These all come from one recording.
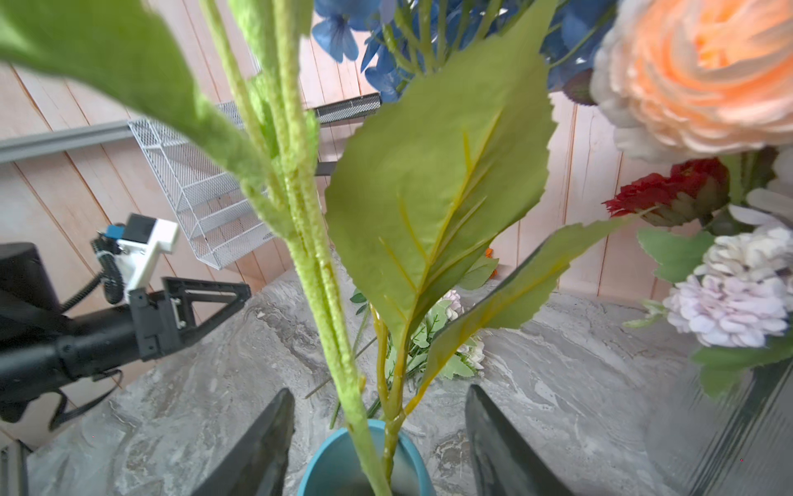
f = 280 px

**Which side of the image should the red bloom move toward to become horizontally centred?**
Left.

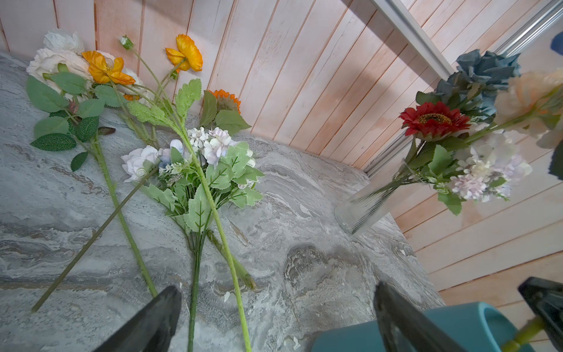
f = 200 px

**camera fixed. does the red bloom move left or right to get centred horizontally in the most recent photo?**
Left.

